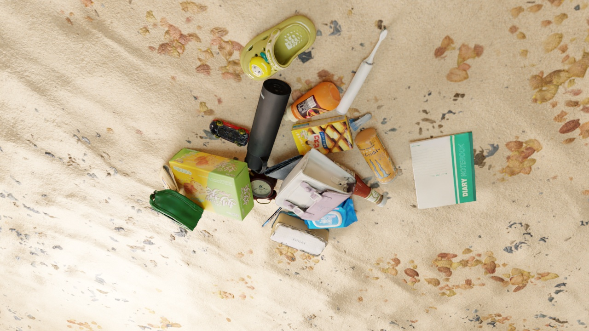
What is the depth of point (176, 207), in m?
1.119
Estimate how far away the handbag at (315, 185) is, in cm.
106.3
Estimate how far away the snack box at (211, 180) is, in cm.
114.2
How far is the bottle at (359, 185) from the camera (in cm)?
112.6
